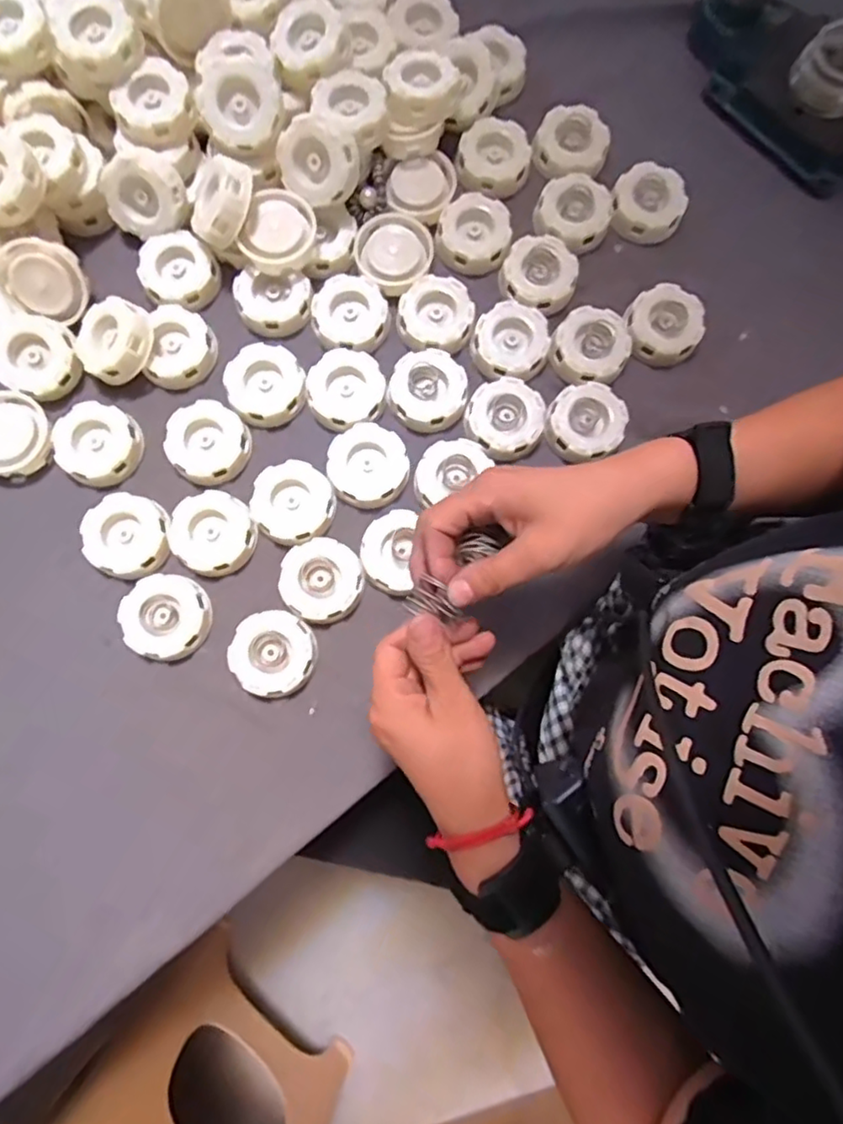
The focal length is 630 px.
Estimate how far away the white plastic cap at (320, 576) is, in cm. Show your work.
Endpoints: (320, 537), (320, 626)
Real span ≈ 6.7 cm
Span in the image = 626 - 537 = 89 px
Distance = focal length · real span / span in the image = 630 · 6.7 / 89 = 47.4 cm
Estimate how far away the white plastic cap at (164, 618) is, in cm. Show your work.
Endpoints: (116, 617), (212, 617)
Real span ≈ 7.1 cm
Span in the image = 212 - 116 = 96 px
Distance = focal length · real span / span in the image = 630 · 7.1 / 96 = 46.6 cm
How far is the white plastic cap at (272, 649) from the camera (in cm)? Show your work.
Endpoints: (226, 655), (317, 655)
Real span ≈ 6.7 cm
Span in the image = 317 - 226 = 91 px
Distance = focal length · real span / span in the image = 630 · 6.7 / 91 = 46.4 cm
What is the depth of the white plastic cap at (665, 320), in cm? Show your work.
Endpoints: (665, 282), (665, 368)
Real span ≈ 7.0 cm
Span in the image = 368 - 282 = 86 px
Distance = focal length · real span / span in the image = 630 · 7.0 / 86 = 51.3 cm
